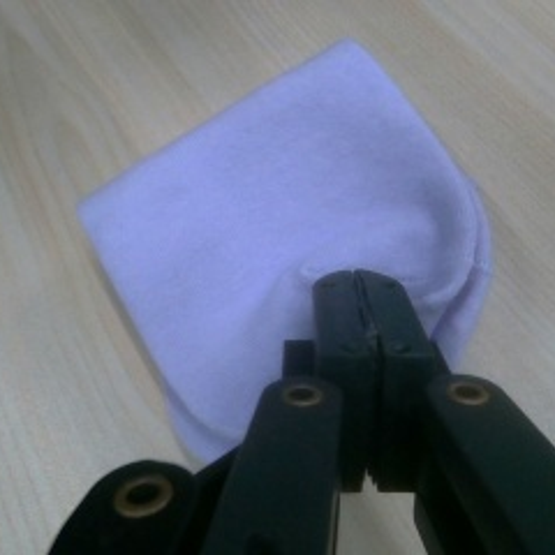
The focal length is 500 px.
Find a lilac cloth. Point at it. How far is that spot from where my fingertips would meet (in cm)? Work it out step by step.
Where the fingertips would meet: pixel (346, 306), depth ≈ 11.2 cm
Lilac cloth: pixel (280, 232), depth ≈ 11.0 cm
Ahead = object depth − fingertip depth = 11.0 − 11.2 = -0.2 cm
Right of the fingertips ≈ -1.4 cm
Down from the fingertips ≈ -1.6 cm
Distance = √(ahead² + right² + down²) = √((-0.2)² + (-1.4)² + (-1.6)²) = 2.1 cm
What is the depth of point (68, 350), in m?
0.139
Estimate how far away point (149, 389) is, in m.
0.133
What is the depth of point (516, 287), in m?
0.133
